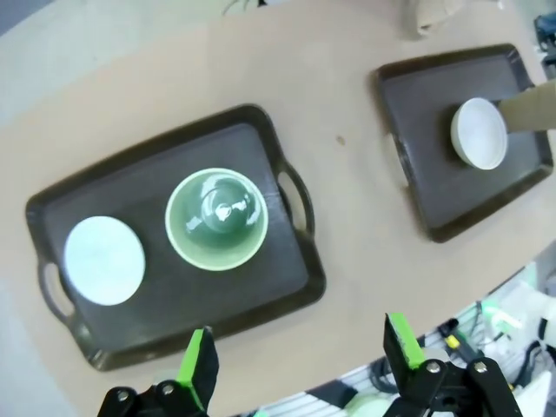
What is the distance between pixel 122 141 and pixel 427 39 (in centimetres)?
57.0

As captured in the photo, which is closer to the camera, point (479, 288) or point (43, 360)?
point (43, 360)

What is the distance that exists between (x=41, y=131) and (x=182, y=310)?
0.332 m

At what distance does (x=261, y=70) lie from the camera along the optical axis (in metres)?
0.428

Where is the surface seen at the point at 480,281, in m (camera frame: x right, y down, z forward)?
(0.409, 0.131, 0.517)

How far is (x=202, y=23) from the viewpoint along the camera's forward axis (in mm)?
399

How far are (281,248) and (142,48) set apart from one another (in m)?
0.357

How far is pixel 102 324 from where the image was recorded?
1.290 feet

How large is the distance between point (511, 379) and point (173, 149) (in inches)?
41.47

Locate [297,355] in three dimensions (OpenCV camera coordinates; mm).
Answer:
(41, 231, 482)

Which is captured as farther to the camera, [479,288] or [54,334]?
[479,288]

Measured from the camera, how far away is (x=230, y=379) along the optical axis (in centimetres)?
45.9

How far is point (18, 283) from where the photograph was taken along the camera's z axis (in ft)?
1.169

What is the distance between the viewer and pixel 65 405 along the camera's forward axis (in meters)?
0.386

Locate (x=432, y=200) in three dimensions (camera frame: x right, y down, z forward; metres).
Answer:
(0.269, -0.025, 0.485)

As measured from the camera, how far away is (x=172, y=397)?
3.62 inches

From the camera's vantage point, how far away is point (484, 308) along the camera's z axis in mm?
591

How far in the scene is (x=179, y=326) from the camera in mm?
420

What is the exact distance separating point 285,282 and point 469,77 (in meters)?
0.517

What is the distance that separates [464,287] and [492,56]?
1.608 ft
